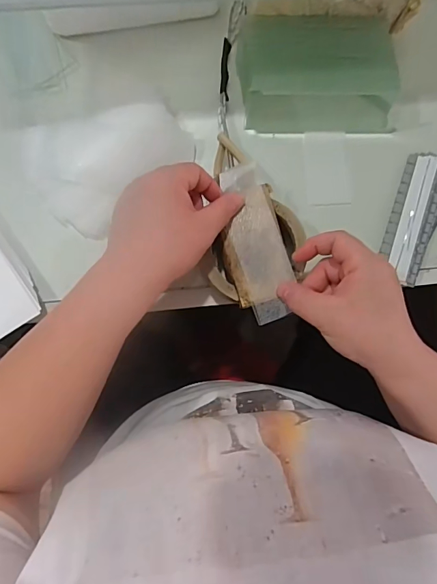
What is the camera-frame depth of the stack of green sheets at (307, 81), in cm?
40.2
